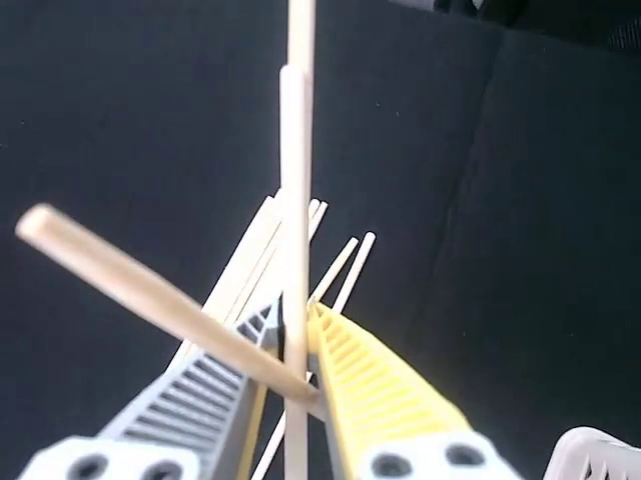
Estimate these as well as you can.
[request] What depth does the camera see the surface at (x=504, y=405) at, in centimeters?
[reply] Roughly 25.9 centimeters from the viewpoint.
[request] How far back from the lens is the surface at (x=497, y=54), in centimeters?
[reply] I'd say 30.3 centimeters.
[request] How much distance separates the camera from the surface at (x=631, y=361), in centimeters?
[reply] Maybe 26.0 centimeters.
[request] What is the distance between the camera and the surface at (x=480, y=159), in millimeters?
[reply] Close to 291 millimeters.
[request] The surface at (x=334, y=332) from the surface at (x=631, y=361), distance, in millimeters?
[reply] Somewhere around 233 millimeters.
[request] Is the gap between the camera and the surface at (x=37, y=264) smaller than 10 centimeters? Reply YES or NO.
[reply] NO
